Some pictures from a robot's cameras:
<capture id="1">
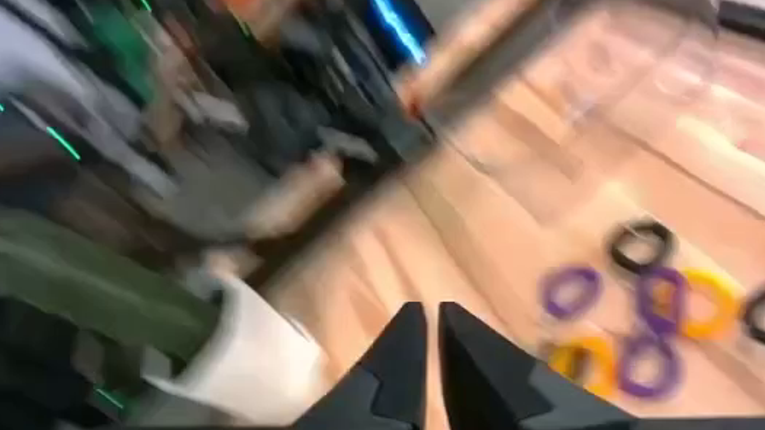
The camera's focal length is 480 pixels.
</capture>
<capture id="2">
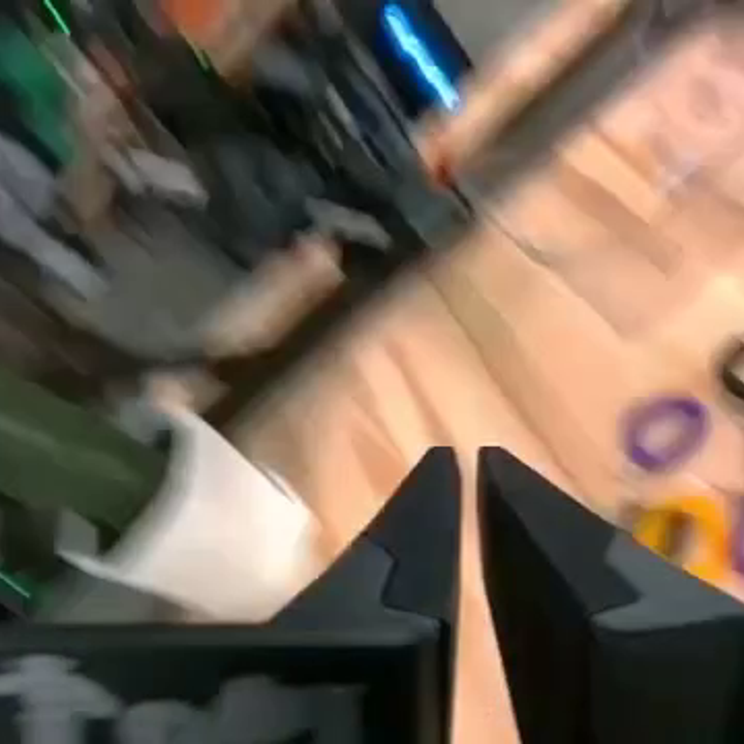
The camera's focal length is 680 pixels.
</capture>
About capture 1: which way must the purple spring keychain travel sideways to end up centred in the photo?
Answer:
left
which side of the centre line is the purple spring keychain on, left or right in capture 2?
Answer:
right
